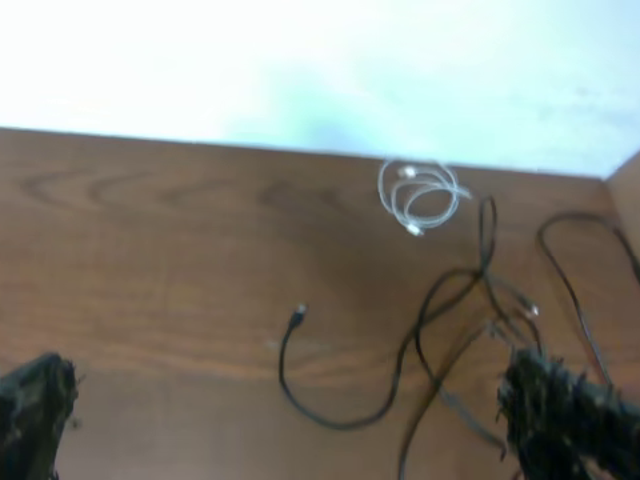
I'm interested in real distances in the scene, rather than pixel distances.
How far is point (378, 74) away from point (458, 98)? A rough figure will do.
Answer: 12 cm
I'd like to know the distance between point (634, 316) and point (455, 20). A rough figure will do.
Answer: 46 cm
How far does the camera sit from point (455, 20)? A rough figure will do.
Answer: 50 cm
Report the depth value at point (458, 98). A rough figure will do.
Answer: 60 cm
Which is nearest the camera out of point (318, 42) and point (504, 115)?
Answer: Point (318, 42)
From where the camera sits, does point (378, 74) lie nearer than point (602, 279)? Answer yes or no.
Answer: Yes
